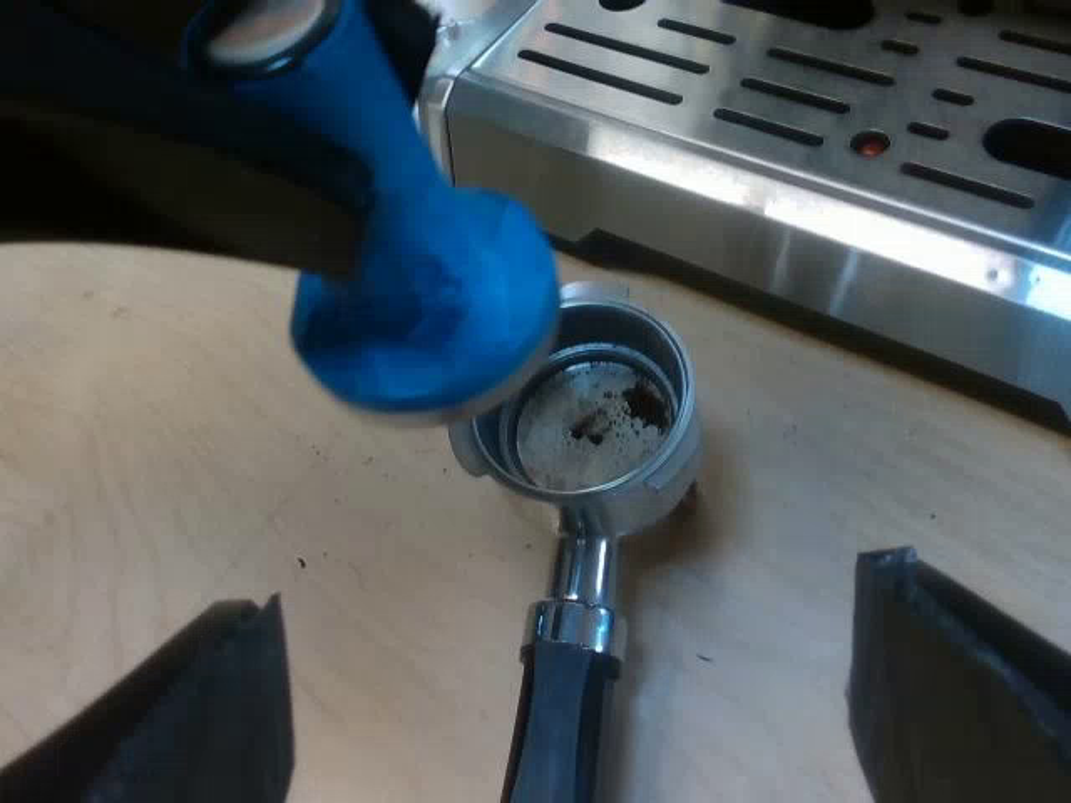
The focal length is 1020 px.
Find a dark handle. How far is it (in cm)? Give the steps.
Pixel: (566, 686)
Edges: (516, 720), (600, 732)
Apparent size = √((600 − 516)² + (732 − 720)²) = 85 px
Physical size ≈ 2.0 cm
Distance = focal length × physical size / apparent size = 1020 × 2.0 / 85 = 24.0 cm
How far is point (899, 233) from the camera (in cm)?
27.8
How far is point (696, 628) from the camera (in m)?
0.283
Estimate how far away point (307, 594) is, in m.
0.316
